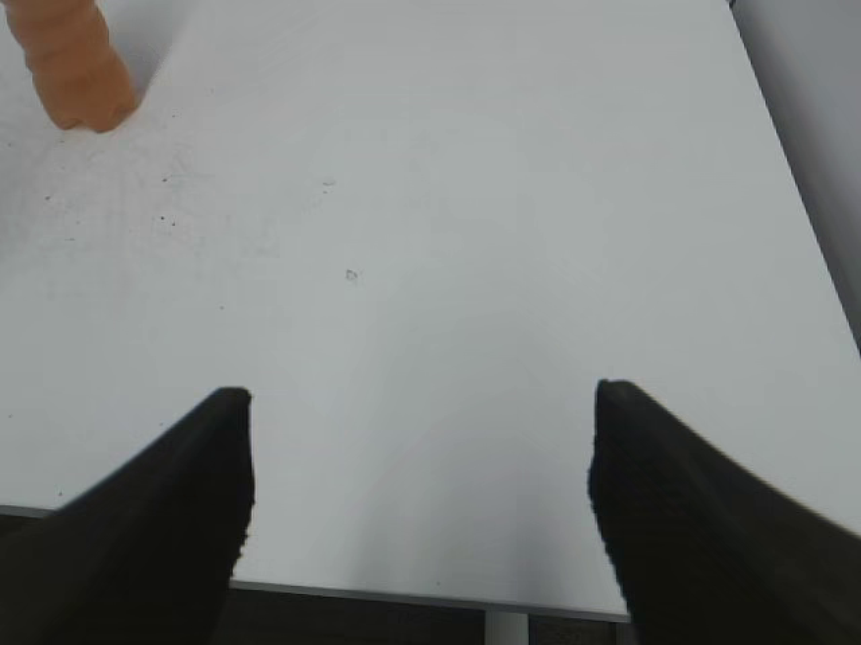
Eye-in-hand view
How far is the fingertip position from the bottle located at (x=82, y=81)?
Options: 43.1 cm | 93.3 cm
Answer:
43.1 cm
